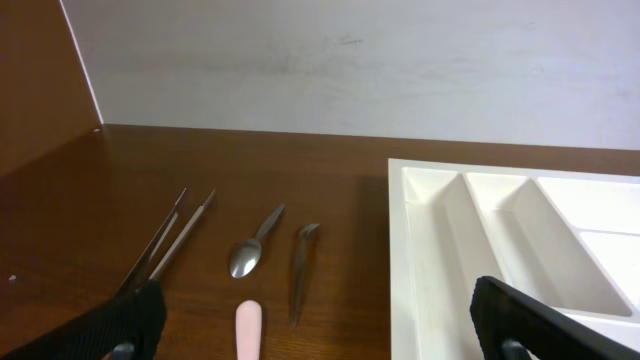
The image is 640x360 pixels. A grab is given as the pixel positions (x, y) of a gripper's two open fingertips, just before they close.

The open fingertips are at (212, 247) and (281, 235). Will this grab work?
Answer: No

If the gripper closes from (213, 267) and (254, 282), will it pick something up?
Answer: No

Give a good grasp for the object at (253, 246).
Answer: [[230, 249], [269, 261]]

